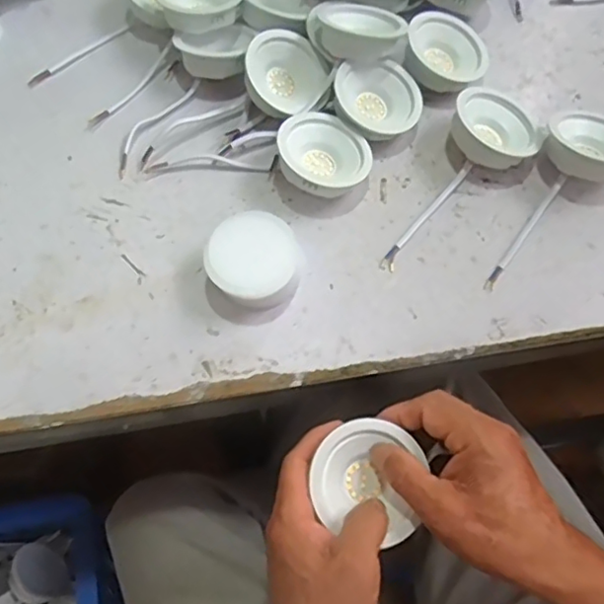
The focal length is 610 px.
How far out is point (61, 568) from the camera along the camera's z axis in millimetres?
735

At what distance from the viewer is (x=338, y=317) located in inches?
16.62

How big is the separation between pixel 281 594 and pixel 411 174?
0.31 metres

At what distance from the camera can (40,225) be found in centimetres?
45.6

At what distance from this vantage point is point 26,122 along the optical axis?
49.4 cm

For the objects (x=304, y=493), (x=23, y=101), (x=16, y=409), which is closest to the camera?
(x=304, y=493)

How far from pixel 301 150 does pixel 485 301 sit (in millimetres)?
175

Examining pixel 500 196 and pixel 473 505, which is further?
pixel 500 196

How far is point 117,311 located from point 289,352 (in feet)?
0.41

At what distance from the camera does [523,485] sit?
328 millimetres

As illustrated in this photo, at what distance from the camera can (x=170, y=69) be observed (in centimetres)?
51.3

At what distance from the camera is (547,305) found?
1.381 feet

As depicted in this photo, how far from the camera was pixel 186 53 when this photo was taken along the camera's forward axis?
486mm

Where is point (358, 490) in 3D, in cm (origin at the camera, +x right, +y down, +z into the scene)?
(3.5, 11.6, 37.4)

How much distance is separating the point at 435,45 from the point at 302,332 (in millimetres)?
272

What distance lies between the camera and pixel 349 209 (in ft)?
1.50

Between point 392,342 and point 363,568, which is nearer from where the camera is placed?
point 363,568

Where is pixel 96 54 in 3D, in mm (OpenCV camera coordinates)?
(-180, -216, 528)

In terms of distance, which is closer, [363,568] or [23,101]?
[363,568]

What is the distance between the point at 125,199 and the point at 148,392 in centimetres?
15.6

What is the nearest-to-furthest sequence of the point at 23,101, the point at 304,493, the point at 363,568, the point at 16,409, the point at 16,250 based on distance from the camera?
the point at 363,568, the point at 304,493, the point at 16,409, the point at 16,250, the point at 23,101

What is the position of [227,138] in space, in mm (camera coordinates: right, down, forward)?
(-59, -129, 477)

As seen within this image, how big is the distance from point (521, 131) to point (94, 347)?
359 mm
